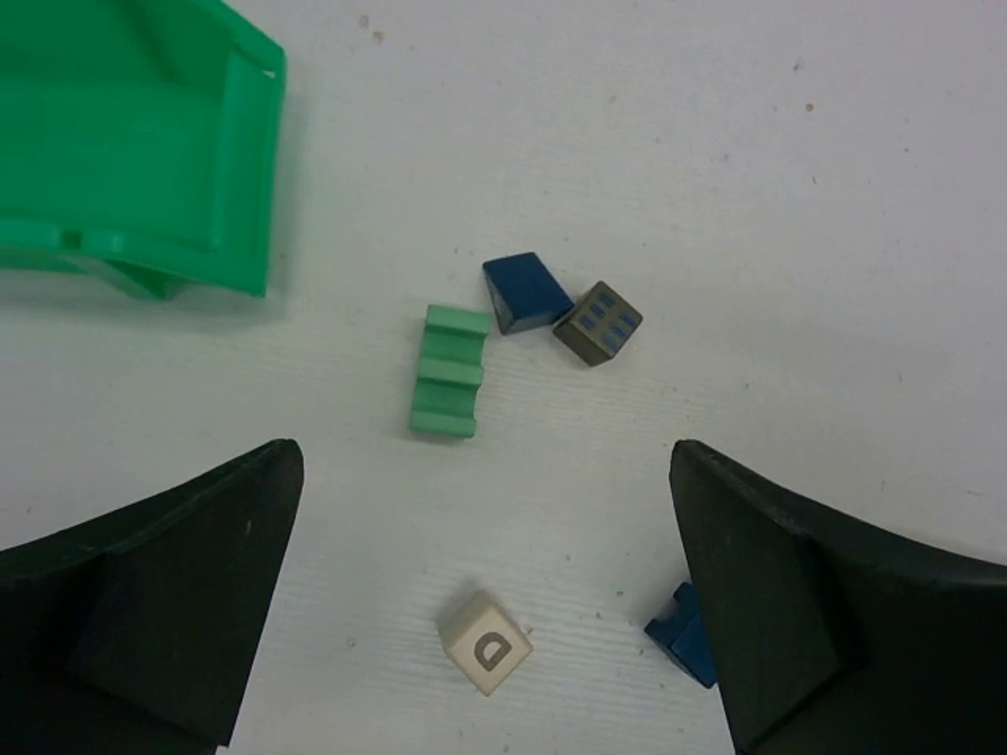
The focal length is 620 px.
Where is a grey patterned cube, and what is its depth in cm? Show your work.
Pixel: (595, 329)
Opposite edges: (575, 351), (621, 299)
Size in the image = √((621 - 575)² + (351 - 299)²) = 69 px
Actual size ≈ 3.5 cm
Distance from the camera = focal length × actual size / size in the image = 620 × 3.5 / 69 = 31.4 cm
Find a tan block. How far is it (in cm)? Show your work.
Pixel: (483, 640)
Opposite edges: (457, 614), (512, 670)
Size in the image = √((512 - 457)² + (670 - 614)²) = 78 px
Actual size ≈ 3.6 cm
Distance from the camera = focal length × actual size / size in the image = 620 × 3.6 / 78 = 28.6 cm
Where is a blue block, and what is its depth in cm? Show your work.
Pixel: (529, 299)
Opposite edges: (492, 299), (558, 283)
Size in the image = √((558 - 492)² + (299 - 283)²) = 68 px
Actual size ≈ 3.4 cm
Distance from the camera = focal length × actual size / size in the image = 620 × 3.4 / 68 = 31.0 cm
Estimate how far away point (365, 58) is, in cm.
32.6
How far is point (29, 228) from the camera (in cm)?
21.4
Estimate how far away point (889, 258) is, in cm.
37.6
